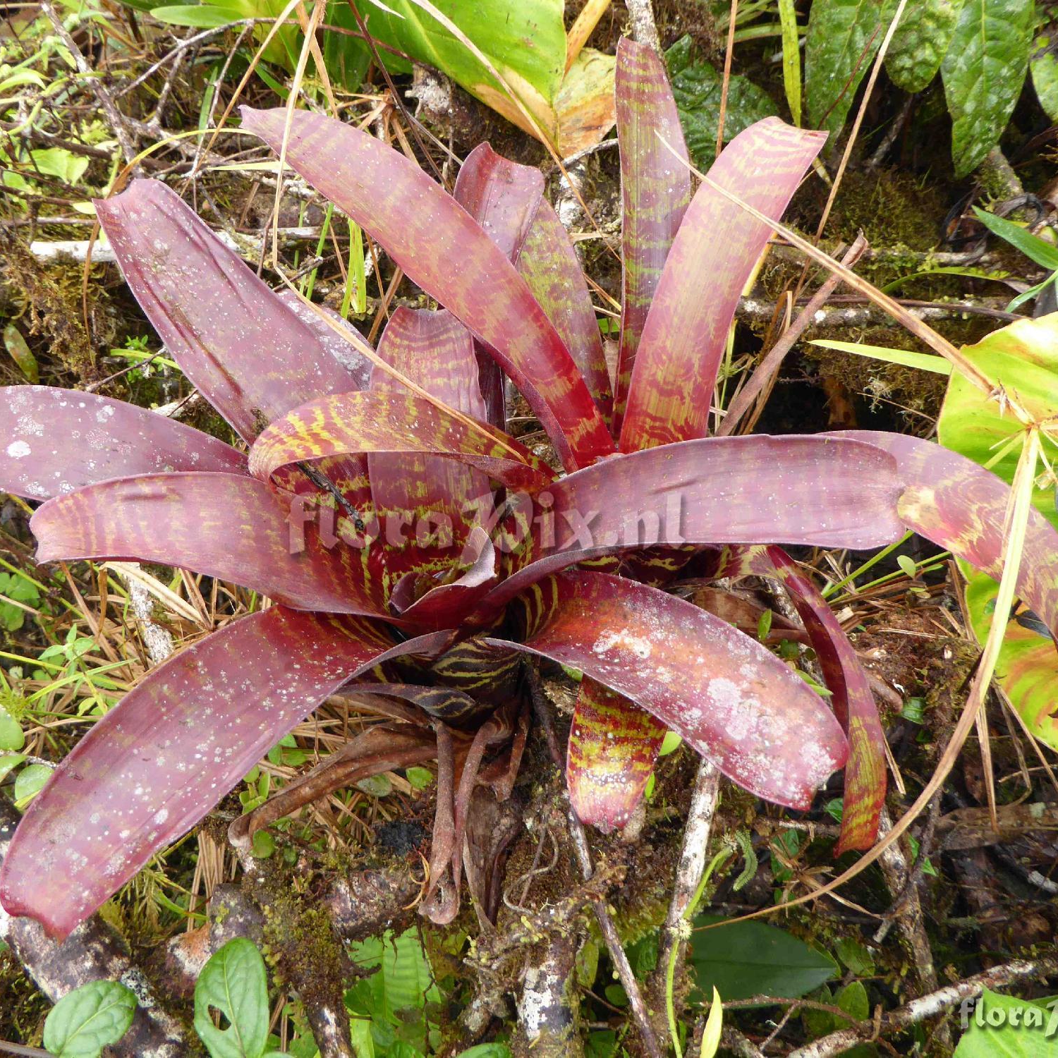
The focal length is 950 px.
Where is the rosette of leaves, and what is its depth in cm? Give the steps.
Pixel: (472, 506)
Opposite edges: (40, 557), (996, 481)
Size in pixels = √((996 − 40)² + (557 − 481)²) = 959 px
True size ≈ 43.9 cm
Depth = focal length × true size ÷ size in pixels = 950 × 43.9 ÷ 959 = 43.5 cm
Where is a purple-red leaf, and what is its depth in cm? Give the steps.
Pixel: (177, 755)
Opposite edges: (3, 898), (355, 619)
Size in pixels = √((355 − 3)² + (898 − 619)²) = 449 px
True size ≈ 18.0 cm
Depth = focal length × true size ÷ size in pixels = 950 × 18.0 ÷ 449 = 38.1 cm
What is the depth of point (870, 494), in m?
0.373
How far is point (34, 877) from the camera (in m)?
0.364
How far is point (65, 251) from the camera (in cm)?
64.8
